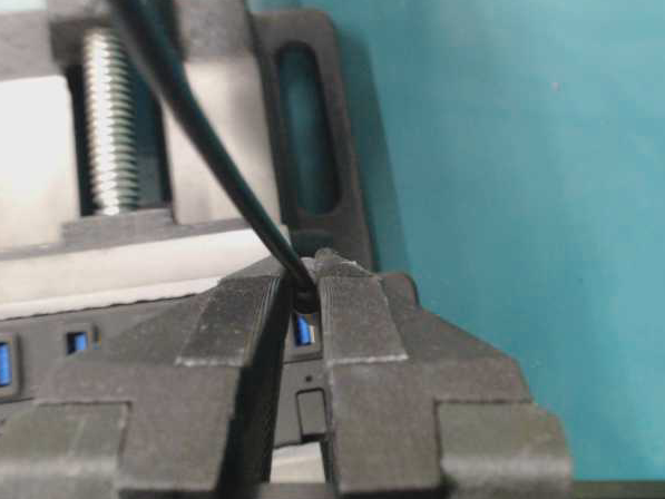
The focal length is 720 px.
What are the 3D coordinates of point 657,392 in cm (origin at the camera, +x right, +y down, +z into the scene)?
(11.8, 5.2, 26.4)

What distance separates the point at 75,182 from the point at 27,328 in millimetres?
58

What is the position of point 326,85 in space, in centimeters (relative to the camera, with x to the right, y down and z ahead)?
(-0.2, -6.2, 27.2)

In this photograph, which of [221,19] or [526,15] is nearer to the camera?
[221,19]

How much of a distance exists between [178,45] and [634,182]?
0.18 m

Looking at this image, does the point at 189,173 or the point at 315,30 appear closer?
the point at 189,173

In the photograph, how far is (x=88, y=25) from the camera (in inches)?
9.09

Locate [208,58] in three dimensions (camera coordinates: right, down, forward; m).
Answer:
(-0.043, -0.066, 0.251)

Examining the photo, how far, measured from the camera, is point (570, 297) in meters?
0.27

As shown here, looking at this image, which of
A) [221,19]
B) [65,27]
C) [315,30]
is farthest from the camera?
[315,30]

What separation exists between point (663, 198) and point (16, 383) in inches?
9.31

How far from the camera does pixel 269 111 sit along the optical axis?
0.827ft

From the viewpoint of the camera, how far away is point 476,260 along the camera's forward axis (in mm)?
270

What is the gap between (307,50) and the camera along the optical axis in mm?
280

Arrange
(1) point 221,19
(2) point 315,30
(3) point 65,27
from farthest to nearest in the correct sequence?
(2) point 315,30 > (1) point 221,19 > (3) point 65,27

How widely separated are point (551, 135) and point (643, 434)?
117mm

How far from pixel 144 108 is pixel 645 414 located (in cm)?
21.4

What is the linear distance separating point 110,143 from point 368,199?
96mm

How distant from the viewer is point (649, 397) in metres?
0.26

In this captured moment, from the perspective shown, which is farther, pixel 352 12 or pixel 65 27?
pixel 352 12

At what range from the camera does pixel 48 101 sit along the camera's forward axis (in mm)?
242

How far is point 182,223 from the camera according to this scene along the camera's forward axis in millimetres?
237

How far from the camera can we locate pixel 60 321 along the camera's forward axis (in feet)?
0.66
